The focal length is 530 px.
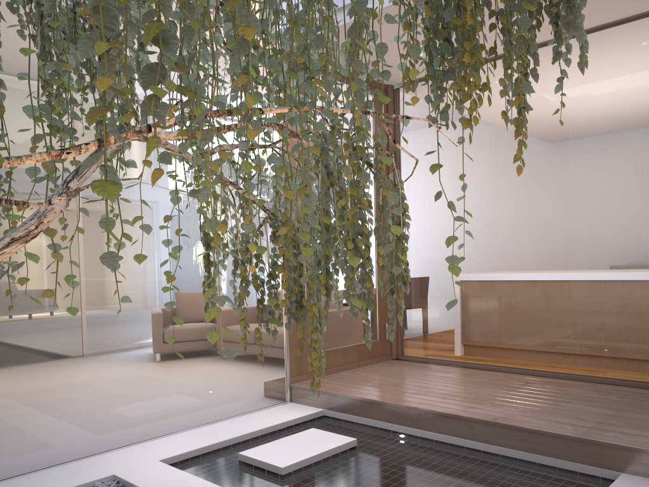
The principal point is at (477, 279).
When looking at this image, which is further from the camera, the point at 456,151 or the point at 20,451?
the point at 456,151

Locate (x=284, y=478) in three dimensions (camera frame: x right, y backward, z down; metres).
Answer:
(-0.94, -2.69, 1.00)

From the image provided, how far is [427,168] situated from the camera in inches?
181

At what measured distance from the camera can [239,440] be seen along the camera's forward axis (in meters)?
3.24

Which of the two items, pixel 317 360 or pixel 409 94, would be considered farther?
pixel 409 94

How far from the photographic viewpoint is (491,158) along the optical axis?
4.21 meters

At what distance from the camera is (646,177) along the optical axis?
11.5 feet

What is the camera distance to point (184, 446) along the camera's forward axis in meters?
3.07

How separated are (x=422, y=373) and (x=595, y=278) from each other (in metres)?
1.53

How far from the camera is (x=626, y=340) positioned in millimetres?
3637

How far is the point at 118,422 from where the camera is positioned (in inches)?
120

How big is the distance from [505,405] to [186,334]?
2054mm

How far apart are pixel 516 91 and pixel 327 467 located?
2330mm

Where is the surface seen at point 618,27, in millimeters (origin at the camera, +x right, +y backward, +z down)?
(935, -3585, -1694)

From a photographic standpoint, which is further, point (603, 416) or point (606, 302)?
point (606, 302)

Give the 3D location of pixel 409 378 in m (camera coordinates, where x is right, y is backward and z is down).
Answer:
(-0.48, -4.05, 0.75)

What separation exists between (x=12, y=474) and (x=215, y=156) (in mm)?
2040

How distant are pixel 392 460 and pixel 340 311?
1306mm

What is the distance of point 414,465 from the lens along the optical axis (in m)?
2.81

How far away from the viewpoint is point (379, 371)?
14.2 feet

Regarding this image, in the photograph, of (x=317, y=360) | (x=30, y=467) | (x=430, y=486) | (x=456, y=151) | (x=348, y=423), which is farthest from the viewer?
(x=456, y=151)

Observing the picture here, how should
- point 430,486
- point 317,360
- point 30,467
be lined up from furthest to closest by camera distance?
1. point 30,467
2. point 430,486
3. point 317,360

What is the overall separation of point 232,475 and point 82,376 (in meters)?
1.03
